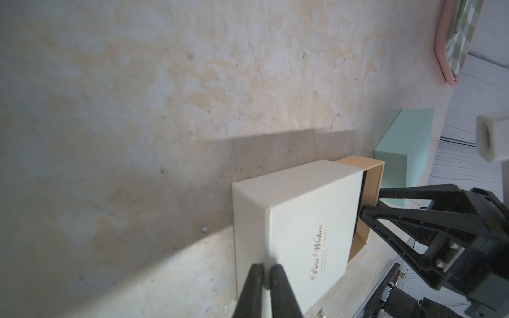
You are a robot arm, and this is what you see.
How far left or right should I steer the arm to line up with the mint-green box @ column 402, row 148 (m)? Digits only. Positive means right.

+0.162

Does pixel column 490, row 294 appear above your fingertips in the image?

no

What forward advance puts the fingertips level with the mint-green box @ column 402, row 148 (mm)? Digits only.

130

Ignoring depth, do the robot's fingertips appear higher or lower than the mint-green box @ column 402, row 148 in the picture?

lower

